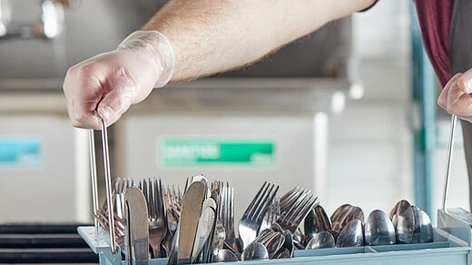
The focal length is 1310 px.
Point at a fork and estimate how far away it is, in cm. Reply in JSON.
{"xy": [155, 213], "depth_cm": 173.1}
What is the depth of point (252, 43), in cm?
218.0
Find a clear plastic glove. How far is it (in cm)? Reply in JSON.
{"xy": [117, 78], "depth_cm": 180.0}
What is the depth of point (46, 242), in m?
2.08
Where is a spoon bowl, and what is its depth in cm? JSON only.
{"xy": [379, 229], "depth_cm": 167.3}
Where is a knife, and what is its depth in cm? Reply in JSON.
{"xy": [188, 223], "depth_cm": 156.1}
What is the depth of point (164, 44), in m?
1.96
